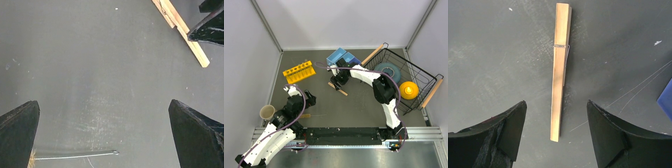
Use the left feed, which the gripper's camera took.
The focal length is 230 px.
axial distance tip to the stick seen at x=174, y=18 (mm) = 210
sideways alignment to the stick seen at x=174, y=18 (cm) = 10.8 right
